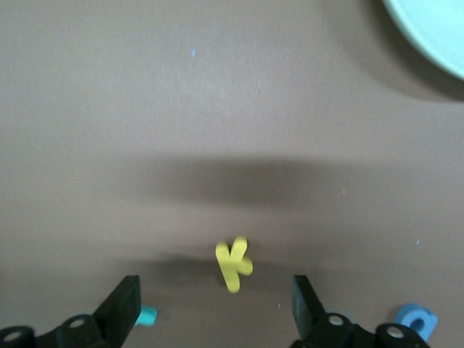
How much more forward travel do the fingers need to be level with the blue plate near (431, 23)? Reply in plain English.
About 1.4cm, forward only.
Which way is the blue plate near (431, 23) from the gripper, left or right? Reply in plain English.
Should be right.
on the wrist cam picture how far up or down is the blue plate near (431, 23) from where the fingers aim
Reply in plain English.
15.2cm up.
